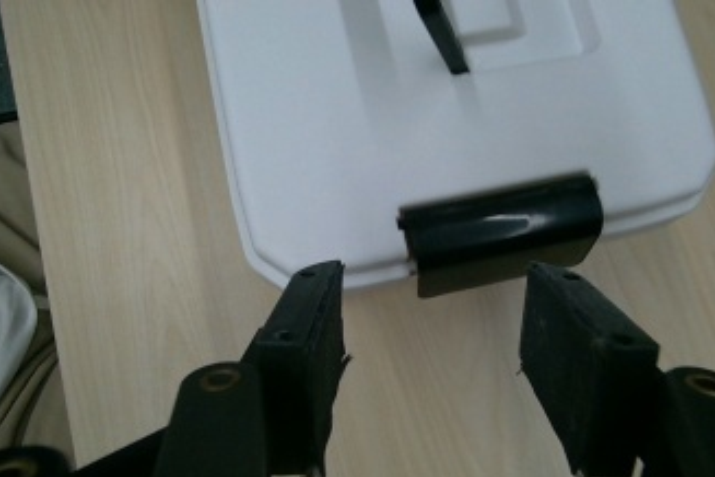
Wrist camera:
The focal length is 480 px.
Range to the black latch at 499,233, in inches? About 6.4 inches.
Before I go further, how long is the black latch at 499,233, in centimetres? About 6.8 centimetres.
